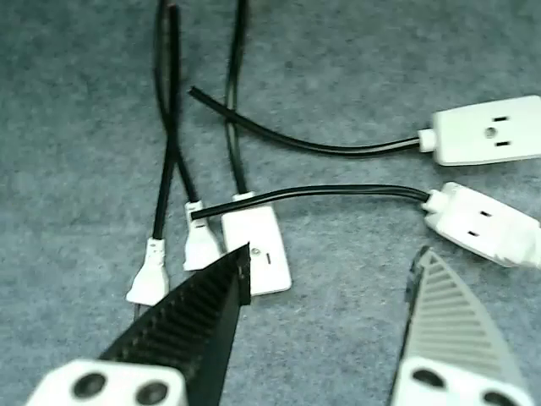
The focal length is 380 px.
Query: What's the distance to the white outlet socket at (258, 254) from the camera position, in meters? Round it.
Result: 0.20 meters.
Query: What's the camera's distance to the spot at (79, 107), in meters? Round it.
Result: 0.21 meters.
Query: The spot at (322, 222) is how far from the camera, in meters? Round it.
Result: 0.22 meters.
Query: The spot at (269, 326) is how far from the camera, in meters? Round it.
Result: 0.23 meters.
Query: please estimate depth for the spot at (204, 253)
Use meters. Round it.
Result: 0.21 meters.
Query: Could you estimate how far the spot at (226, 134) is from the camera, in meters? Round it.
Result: 0.21 meters.
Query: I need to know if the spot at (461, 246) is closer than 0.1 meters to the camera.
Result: No.
